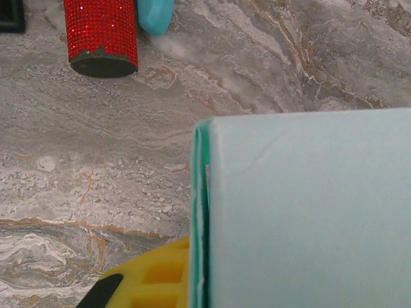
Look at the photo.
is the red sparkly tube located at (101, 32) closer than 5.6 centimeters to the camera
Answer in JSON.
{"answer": false}

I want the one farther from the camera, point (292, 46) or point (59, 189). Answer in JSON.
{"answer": "point (292, 46)"}

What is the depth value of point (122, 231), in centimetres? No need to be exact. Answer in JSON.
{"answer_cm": 17}

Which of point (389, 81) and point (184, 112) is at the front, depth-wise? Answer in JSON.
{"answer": "point (184, 112)"}

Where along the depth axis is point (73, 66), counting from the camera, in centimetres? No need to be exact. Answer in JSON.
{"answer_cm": 14}

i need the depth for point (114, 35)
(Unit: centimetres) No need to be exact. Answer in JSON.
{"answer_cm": 14}

